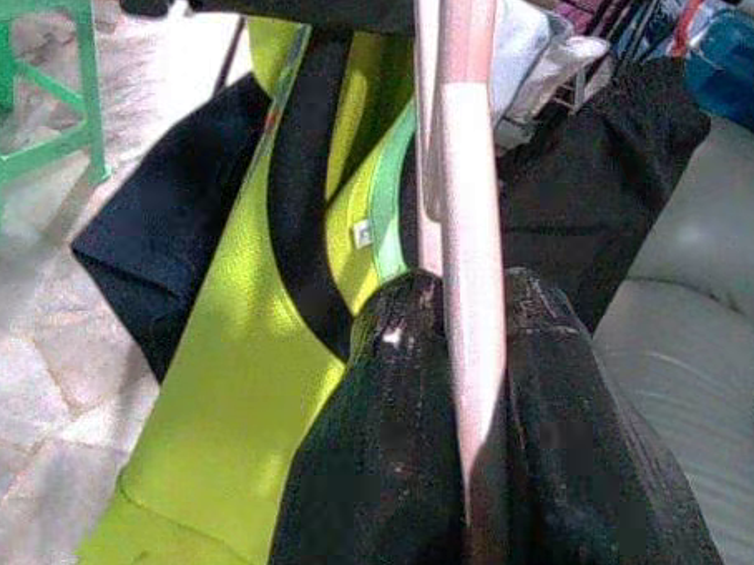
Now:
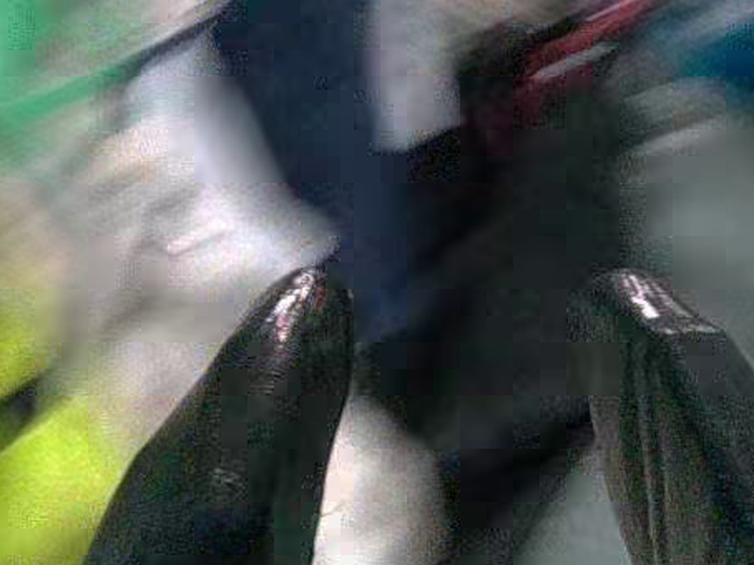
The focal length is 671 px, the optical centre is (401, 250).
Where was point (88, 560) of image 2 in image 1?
on the gripper
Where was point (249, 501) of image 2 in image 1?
on the gripper
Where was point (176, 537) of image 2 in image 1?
on the gripper
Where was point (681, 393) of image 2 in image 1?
on the gripper
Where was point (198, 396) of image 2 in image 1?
on the gripper
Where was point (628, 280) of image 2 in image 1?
on the gripper
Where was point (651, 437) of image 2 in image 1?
on the gripper
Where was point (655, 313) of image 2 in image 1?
on the gripper
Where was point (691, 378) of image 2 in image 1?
on the gripper
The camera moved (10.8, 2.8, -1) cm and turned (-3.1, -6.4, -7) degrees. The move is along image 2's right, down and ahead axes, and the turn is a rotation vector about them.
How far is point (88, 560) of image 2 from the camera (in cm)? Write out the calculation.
Same point in image 1: it moves with the camera, so can't triangulate
Estimated depth ≈ 5.9 cm
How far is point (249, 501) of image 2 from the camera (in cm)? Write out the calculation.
Same point in image 1: it moves with the camera, so can't triangulate
Estimated depth ≈ 5.9 cm
